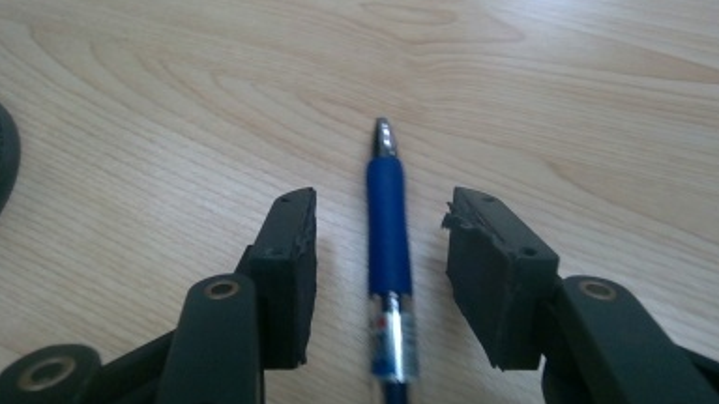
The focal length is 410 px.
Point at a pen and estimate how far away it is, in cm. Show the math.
Position in the image: (392, 324)
Edges: (368, 271), (408, 269)
Apparent size = sqrt((408 - 368)^2 + (271 - 269)^2) = 40 px
Actual size: about 1.0 cm
Depth = focal length * actual size / apparent size = 410 * 1.0 / 40 = 10.2 cm
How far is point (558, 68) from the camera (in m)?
0.140
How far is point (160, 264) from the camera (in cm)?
11.9
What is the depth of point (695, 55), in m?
0.139
